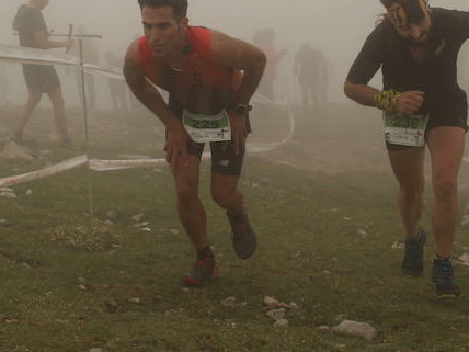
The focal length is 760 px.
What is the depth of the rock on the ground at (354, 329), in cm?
416.0
